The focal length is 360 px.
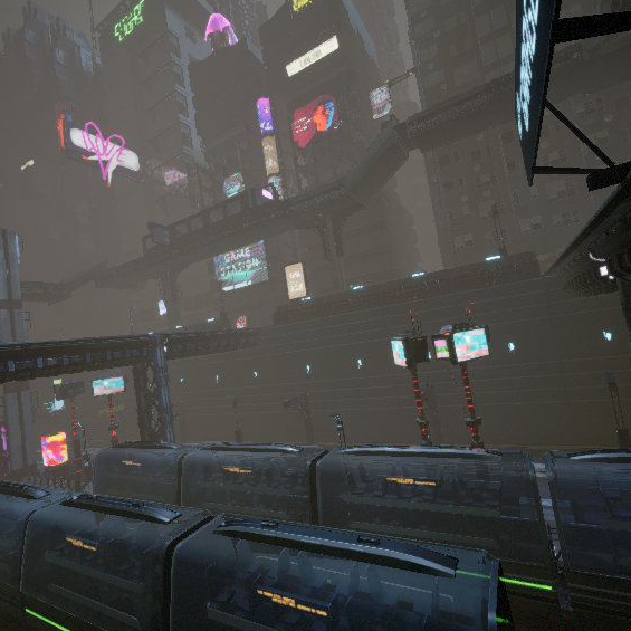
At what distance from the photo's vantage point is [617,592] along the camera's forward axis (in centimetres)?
1023

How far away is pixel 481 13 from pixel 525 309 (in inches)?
1245

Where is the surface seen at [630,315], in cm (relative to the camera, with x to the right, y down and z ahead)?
(1169, 0, 1362)

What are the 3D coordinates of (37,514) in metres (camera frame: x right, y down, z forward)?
(-10.94, 7.82, 13.74)

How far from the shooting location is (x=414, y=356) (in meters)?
17.4

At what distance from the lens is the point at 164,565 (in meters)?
9.79

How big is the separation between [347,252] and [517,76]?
37.8 meters

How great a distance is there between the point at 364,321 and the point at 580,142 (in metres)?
24.8

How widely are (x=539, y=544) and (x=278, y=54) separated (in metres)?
58.9

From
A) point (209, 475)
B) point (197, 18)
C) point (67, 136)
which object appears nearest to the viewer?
point (209, 475)

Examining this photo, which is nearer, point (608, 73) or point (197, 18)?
point (608, 73)

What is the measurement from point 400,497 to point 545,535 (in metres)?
4.57

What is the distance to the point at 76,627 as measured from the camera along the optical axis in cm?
1141

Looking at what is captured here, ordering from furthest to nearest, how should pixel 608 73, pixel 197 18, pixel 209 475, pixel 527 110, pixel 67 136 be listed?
pixel 197 18, pixel 67 136, pixel 608 73, pixel 209 475, pixel 527 110

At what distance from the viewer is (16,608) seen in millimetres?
13402

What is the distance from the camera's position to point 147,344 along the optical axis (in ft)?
85.3

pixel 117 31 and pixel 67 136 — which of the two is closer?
pixel 67 136

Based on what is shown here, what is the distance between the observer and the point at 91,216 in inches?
3093

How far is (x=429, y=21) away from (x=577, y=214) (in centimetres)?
2601

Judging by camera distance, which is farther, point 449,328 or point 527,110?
point 449,328

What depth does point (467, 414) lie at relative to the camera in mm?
28499

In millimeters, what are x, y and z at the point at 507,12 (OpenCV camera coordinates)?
(18700, -29529, 35456)

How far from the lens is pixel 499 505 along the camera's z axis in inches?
474
